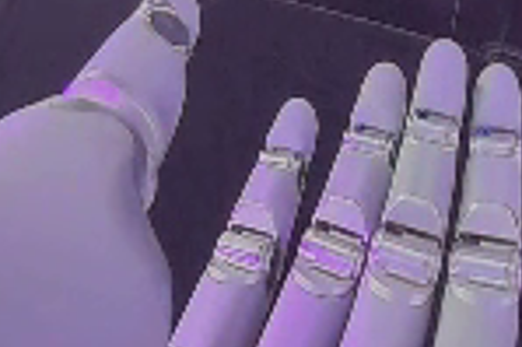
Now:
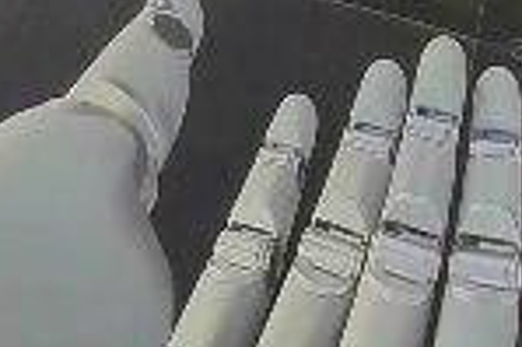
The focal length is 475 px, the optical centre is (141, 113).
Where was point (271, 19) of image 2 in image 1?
[247, 24]
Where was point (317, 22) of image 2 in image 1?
[293, 27]
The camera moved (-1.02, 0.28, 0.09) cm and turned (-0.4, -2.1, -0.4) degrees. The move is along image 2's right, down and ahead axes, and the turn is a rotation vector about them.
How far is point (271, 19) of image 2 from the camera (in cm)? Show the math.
Match in image 1: (247, 24)
Lens distortion: too large to triangulate
Depth ≈ 76.8 cm
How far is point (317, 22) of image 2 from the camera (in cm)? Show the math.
Match in image 1: (293, 27)
Lens distortion: too large to triangulate
Depth ≈ 72.7 cm
